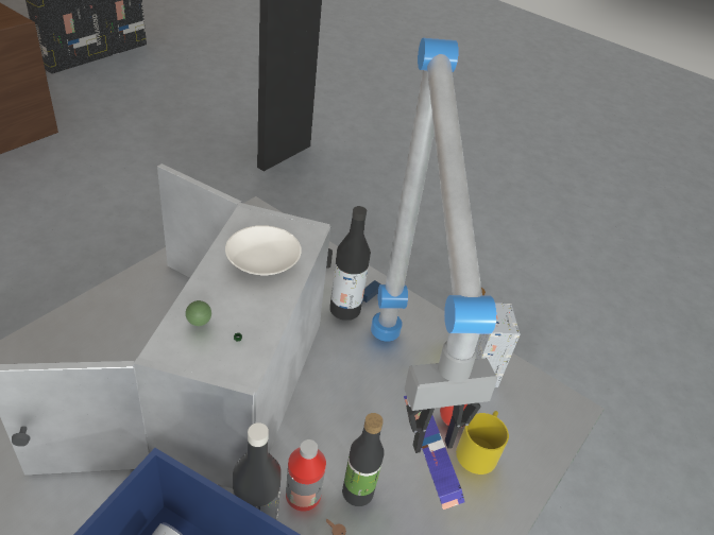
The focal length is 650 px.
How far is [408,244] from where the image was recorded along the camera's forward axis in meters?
1.360

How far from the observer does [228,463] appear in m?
1.153

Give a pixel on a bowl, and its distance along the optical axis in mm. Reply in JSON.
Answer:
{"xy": [262, 249], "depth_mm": 1254}

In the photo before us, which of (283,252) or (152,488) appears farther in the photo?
(283,252)

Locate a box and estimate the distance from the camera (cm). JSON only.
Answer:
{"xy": [440, 466], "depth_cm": 105.1}

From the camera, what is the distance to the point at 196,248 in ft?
4.987

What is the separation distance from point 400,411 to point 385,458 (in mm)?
120

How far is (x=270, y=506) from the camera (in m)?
1.048

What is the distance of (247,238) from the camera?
1262mm

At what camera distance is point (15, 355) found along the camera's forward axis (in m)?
1.374

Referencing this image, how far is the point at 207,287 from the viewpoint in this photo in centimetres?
116.9

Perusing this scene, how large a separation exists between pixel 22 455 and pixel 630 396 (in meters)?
2.038

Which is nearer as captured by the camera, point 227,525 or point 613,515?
point 227,525

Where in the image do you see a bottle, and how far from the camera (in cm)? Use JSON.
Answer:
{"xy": [364, 463], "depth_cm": 111.5}

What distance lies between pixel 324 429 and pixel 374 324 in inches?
11.51

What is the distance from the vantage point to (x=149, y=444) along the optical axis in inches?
46.25

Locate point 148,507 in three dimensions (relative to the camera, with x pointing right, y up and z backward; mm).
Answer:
(-354, -408, -1109)

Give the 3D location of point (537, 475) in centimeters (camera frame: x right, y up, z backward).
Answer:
(36.1, -41.6, -130.3)

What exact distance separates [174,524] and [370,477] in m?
0.352

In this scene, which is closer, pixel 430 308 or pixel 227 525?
pixel 227 525
